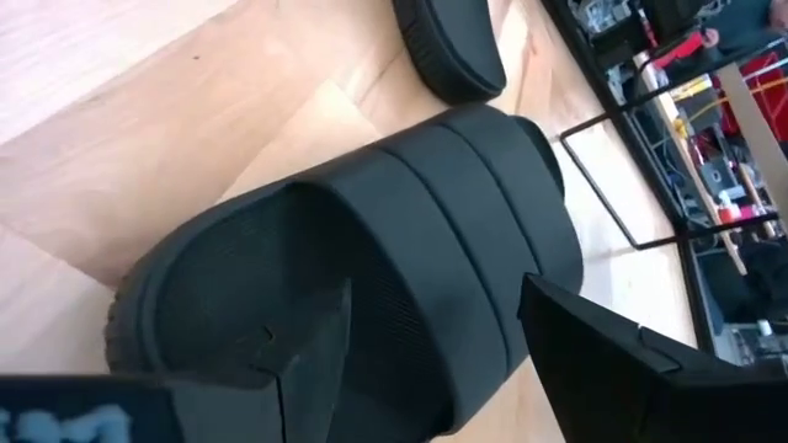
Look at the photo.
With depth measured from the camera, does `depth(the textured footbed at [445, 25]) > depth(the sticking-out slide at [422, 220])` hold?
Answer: Yes
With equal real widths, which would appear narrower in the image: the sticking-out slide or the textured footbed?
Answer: The textured footbed
